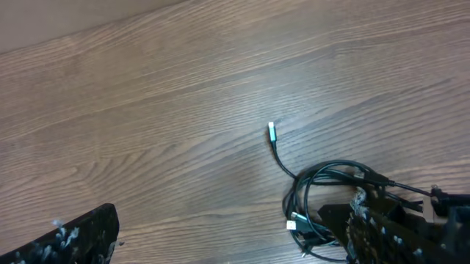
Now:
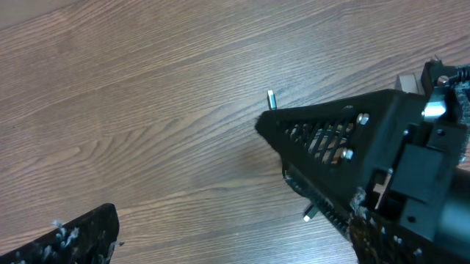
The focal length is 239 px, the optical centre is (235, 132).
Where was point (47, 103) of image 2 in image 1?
[48, 123]
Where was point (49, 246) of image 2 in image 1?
on the gripper
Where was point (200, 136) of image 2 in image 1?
[197, 162]
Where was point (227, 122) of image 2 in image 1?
[223, 149]
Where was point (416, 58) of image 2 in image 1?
[403, 97]
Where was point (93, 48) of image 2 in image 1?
[98, 72]
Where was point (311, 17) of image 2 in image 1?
[307, 54]
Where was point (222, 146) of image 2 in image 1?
[217, 173]
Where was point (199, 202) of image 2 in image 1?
[192, 228]
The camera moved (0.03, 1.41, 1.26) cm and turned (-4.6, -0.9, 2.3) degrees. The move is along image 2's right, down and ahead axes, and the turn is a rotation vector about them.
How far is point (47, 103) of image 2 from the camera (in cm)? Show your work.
Match in image 1: (48, 123)
Lens distortion: small
Without the rotation = (48, 123) rotated by (4.6, 0.9, -2.3) degrees = (52, 111)
Disparity in y = 111 - 103 = 8 px, too small to triangulate
Estimated depth ≈ 43.0 cm
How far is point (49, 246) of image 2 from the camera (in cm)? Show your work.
Match in image 1: it moves with the camera, so can't triangulate
Estimated depth ≈ 6.2 cm
